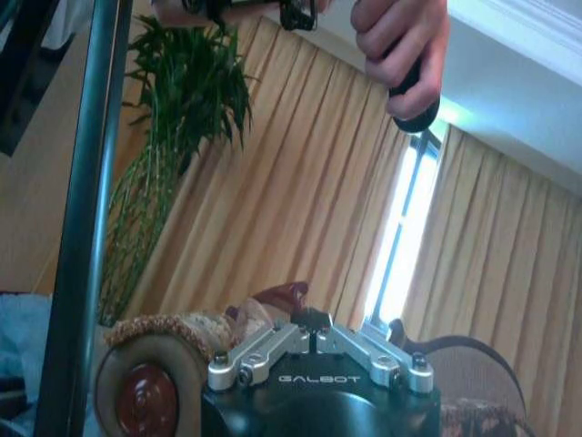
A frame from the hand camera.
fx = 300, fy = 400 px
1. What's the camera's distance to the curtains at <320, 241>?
approximately 2.332 m
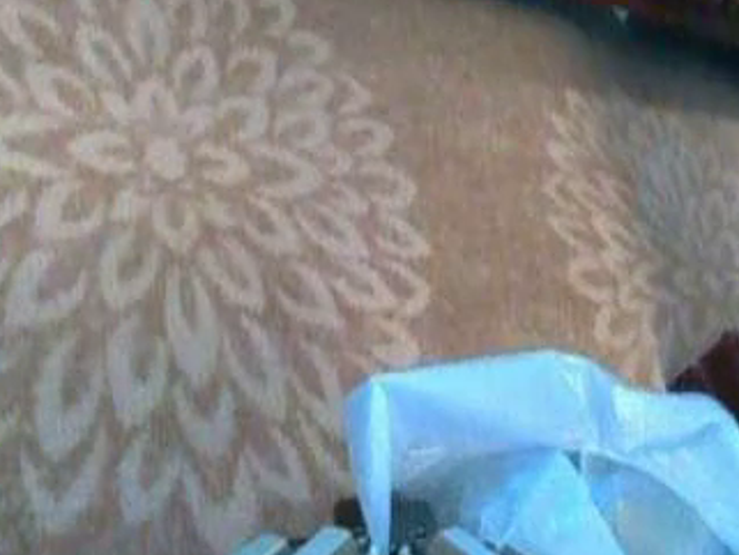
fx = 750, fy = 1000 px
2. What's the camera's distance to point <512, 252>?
approximately 0.697 m
